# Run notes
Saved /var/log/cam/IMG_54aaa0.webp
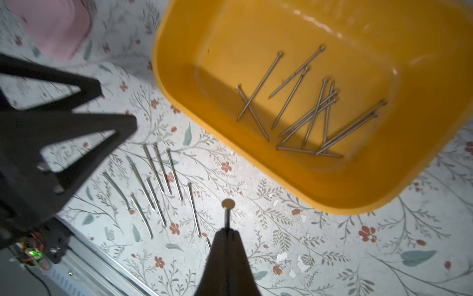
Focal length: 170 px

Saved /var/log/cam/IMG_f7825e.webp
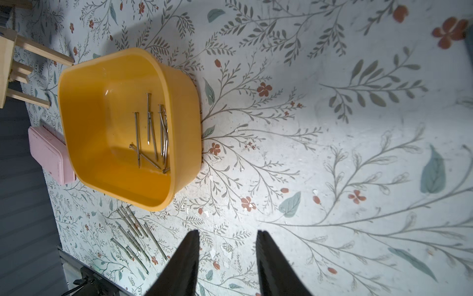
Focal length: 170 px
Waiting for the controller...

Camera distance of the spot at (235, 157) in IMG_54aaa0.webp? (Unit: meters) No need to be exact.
about 0.22m
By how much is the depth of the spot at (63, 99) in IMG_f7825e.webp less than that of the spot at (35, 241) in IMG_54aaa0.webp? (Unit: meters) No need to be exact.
0.04m
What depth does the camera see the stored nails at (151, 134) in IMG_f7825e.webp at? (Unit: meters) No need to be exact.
about 0.27m
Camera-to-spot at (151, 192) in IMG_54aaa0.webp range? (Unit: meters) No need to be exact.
about 0.25m
